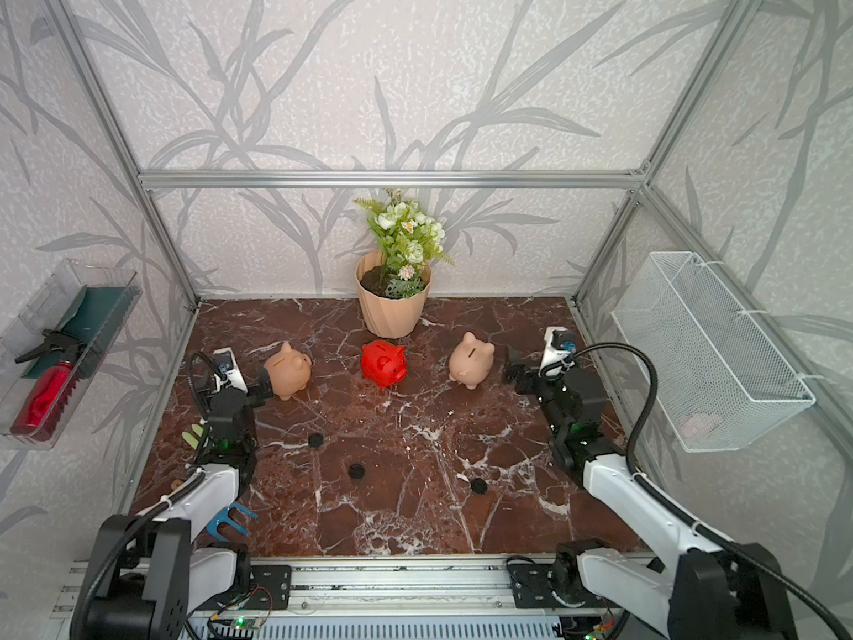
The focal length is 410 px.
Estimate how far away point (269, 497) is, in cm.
86.1
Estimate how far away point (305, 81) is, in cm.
82.3
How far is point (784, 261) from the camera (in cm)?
67.0
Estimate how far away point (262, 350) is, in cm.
110.9
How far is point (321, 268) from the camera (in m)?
1.200
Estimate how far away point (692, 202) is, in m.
0.853
